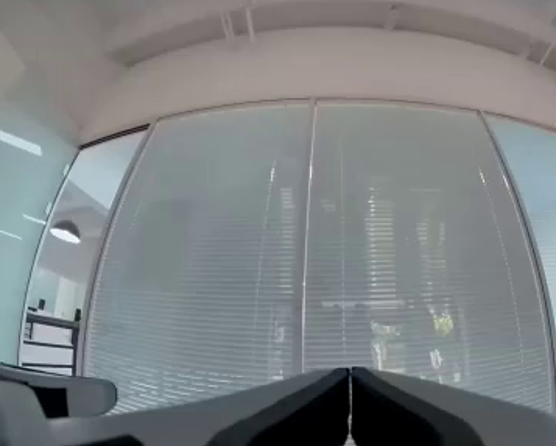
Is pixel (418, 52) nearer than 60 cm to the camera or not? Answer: No.
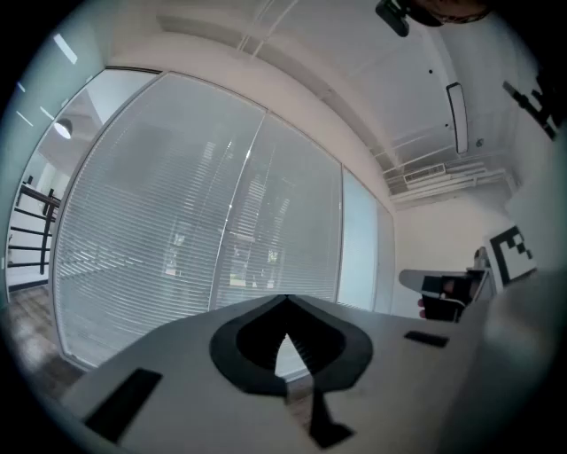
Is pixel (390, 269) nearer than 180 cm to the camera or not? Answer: No.
